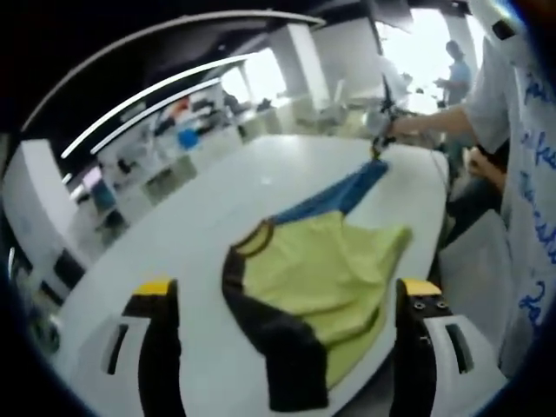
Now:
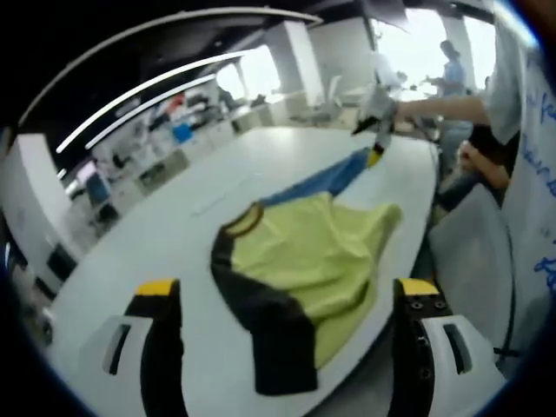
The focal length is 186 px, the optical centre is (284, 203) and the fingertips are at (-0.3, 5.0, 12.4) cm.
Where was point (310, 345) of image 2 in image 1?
[321, 368]
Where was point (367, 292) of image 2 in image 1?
[378, 317]
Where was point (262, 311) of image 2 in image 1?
[275, 336]
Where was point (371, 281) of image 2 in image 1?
[382, 306]
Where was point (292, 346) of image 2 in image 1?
[304, 369]
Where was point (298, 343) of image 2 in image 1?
[310, 366]
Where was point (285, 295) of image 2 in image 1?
[297, 321]
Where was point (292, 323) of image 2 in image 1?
[304, 348]
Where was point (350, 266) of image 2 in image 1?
[362, 291]
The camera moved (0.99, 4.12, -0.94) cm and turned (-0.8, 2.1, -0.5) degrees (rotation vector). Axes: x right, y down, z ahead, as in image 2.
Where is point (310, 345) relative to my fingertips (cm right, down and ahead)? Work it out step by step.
Match in image 1: (321, 368)
Lens distortion: too large to triangulate
Depth by eye ≈ 20.3 cm
Right of the camera ≈ 3.6 cm
Down from the camera ≈ 20.1 cm
From the fingertips = (right, down, depth) − fingertips = (3.6, 20.1, 20.3) − (-0.3, 5.0, 12.4) = (3.9, 15.1, 7.9) cm
Is that point where the fingertips would close? no
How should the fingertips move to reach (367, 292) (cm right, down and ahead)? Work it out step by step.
Match in image 1: (378, 317)
Lens distortion: too large to triangulate
Depth by eye ≈ 24.3 cm
Right of the camera ≈ 12.9 cm
Down from the camera ≈ 13.8 cm
From the fingertips = (right, down, depth) − fingertips = (12.9, 13.8, 24.3) − (-0.3, 5.0, 12.4) = (13.2, 8.8, 11.9) cm
Is that point where the fingertips would close? no
